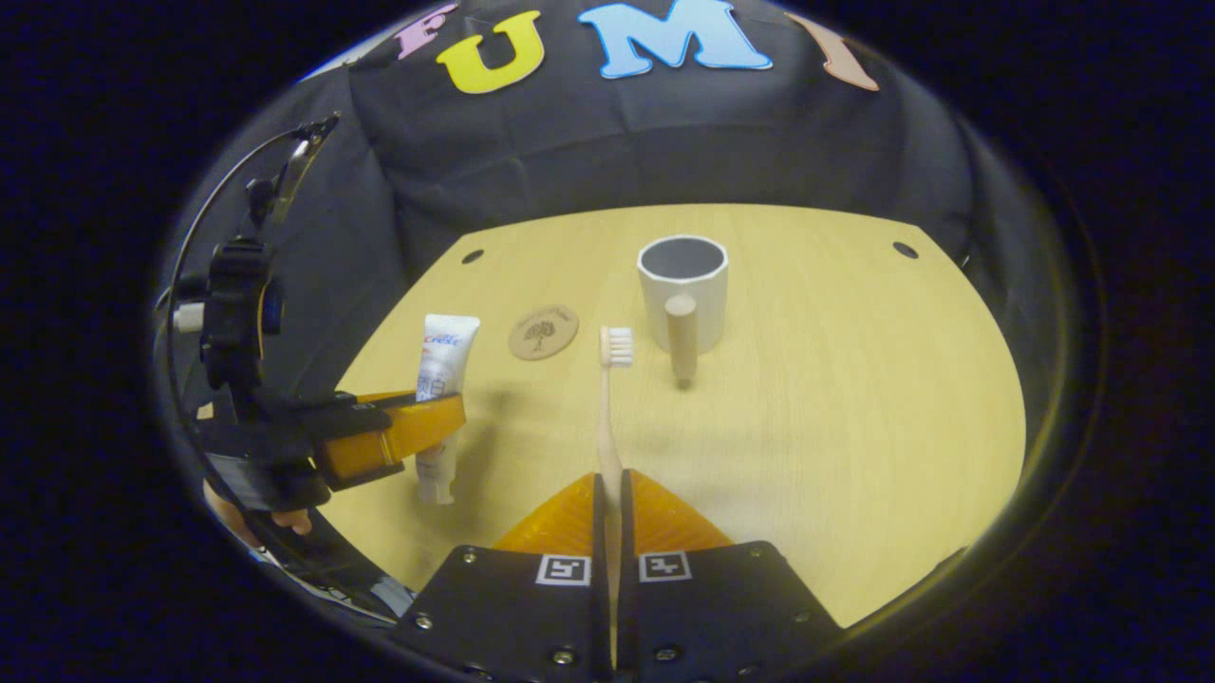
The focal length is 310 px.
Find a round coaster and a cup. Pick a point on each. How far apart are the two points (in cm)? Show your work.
Round coaster: at (546, 328), depth ≈ 30.4 cm
Cup: at (681, 259), depth ≈ 24.0 cm
Offset across the image ≈ 13.4 cm
Depth offset = 30.4 − 24.0 = 6.4 cm
Straight-line distance = √(offset across the image² + depth offset²) = √(13.4² + 6.4²) = 14.8 cm
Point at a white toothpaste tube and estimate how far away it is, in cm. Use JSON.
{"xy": [440, 357], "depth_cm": 16.7}
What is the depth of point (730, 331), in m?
0.254
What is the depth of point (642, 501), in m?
0.115
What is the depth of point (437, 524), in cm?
18.7
